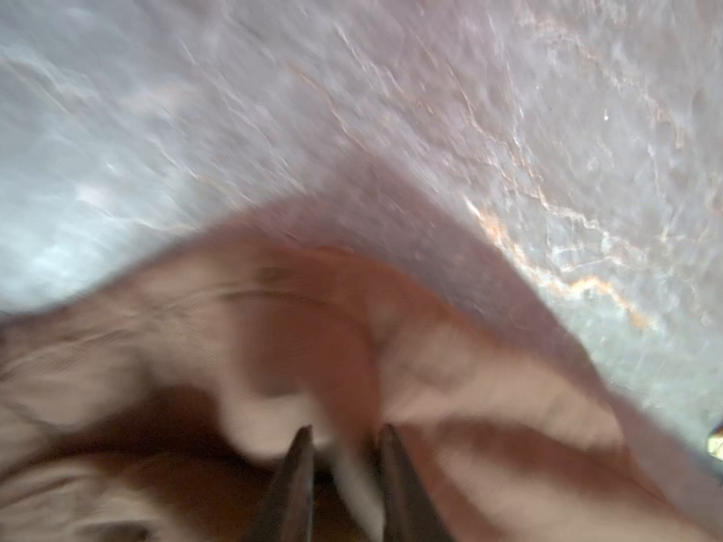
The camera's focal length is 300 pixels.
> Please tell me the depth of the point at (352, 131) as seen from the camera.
The point at (352, 131) sits about 138 millimetres away.
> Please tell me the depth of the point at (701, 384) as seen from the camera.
The point at (701, 384) sits about 258 millimetres away.
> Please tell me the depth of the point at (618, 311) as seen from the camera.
The point at (618, 311) sits about 213 millimetres away.
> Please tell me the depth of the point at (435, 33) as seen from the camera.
The point at (435, 33) sits about 139 millimetres away.
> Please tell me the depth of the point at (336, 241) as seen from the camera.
The point at (336, 241) sits about 147 millimetres away.
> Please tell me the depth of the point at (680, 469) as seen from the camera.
The point at (680, 469) sits about 279 millimetres away.
